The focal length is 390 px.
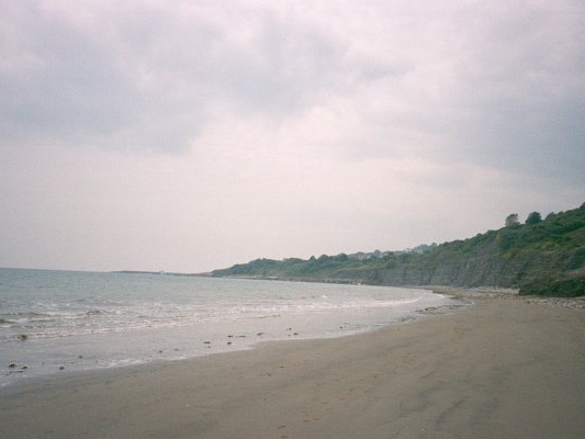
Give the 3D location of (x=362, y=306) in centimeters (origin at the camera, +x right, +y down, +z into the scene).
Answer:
(622, 774, 3476)

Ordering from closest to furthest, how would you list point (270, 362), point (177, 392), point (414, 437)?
1. point (414, 437)
2. point (177, 392)
3. point (270, 362)

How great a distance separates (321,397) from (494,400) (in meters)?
2.71

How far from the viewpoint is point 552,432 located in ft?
15.7

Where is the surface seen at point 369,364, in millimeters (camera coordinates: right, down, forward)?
(1805, 3418, 9223)

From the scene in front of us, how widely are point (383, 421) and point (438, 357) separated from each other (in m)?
5.27

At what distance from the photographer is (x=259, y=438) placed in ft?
15.7

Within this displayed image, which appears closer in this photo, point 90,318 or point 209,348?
point 209,348

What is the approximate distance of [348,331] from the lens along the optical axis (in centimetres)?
1697

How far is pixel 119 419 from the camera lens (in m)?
5.55

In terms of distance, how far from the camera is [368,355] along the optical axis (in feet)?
35.0

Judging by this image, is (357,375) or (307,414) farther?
(357,375)

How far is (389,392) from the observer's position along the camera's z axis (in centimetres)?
668

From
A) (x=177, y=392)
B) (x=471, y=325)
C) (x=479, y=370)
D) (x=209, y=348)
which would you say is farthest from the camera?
(x=471, y=325)

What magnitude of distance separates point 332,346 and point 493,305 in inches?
929

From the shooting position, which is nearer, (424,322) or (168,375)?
(168,375)

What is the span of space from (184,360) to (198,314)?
45.6 ft

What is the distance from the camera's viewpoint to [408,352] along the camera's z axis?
35.2 feet

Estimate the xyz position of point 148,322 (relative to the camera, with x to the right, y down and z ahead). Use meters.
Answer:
(-6.77, 4.86, 18.75)

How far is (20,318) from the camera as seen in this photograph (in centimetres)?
1807

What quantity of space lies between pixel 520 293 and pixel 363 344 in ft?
133

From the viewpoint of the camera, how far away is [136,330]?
51.8 ft

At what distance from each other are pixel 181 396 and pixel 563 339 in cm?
1171
